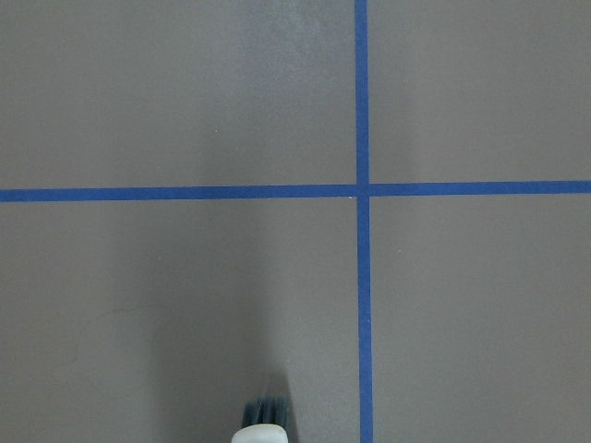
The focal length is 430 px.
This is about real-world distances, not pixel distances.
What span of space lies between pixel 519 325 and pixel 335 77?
0.241 meters

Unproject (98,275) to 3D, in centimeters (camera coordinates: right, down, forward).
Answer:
(-15.6, 4.4, 33.7)

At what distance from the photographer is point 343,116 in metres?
0.335

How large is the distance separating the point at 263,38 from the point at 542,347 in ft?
1.068

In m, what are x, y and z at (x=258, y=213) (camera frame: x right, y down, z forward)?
(-0.030, -0.005, 0.336)

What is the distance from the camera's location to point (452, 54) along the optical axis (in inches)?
13.18

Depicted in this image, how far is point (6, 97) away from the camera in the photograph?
13.37 inches

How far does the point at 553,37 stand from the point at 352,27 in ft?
0.519

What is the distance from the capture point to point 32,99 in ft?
1.113

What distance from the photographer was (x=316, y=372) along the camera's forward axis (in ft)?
1.092

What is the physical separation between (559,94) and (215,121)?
0.886 feet

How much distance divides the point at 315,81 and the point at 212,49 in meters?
0.085

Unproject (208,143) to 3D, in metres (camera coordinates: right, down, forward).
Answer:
(-0.070, -0.060, 0.337)

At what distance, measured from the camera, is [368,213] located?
0.334 metres

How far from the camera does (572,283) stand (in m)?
0.331

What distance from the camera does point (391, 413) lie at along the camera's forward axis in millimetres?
332

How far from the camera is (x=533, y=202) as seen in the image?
1.090 ft

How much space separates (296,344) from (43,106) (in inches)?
10.85
